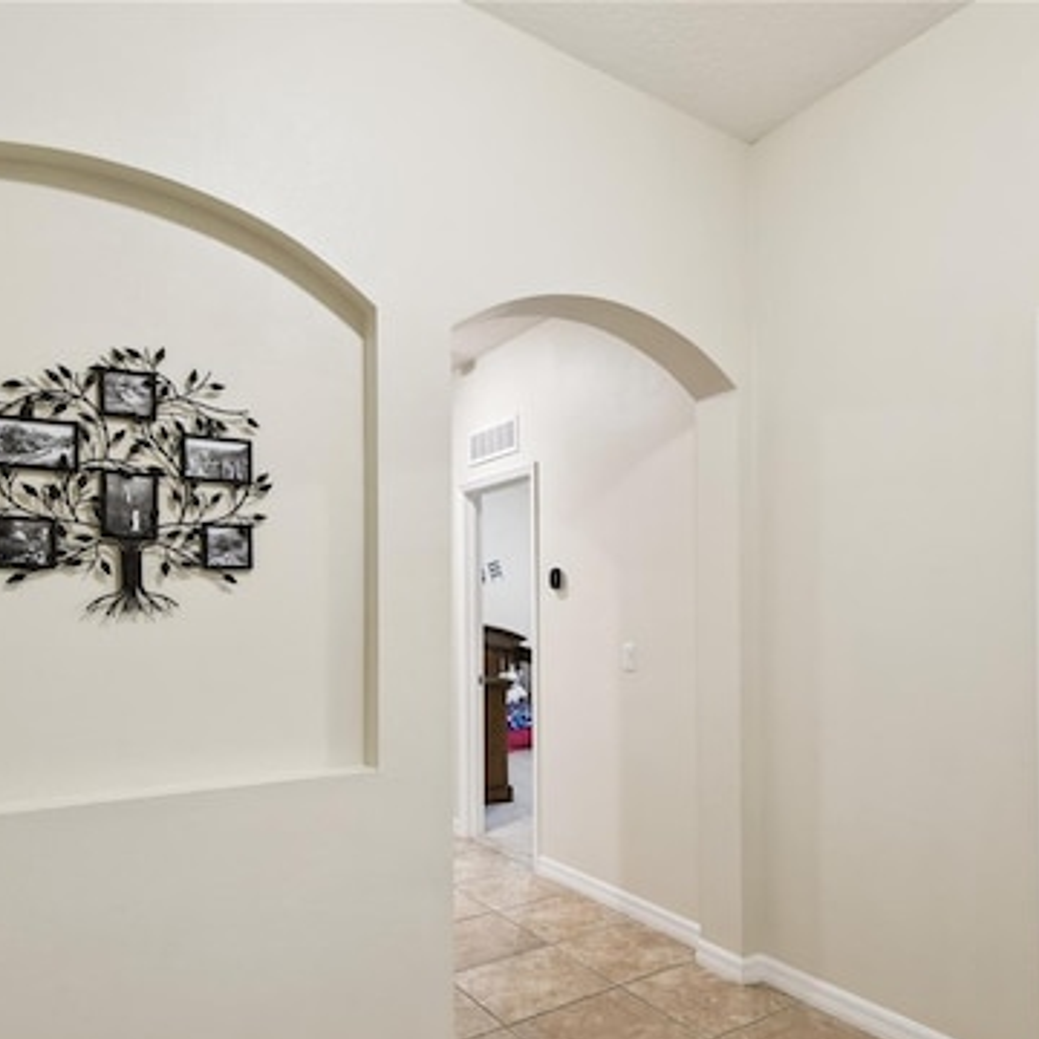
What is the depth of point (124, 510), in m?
2.004
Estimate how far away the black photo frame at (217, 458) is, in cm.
212.7
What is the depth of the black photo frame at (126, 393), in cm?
200.9
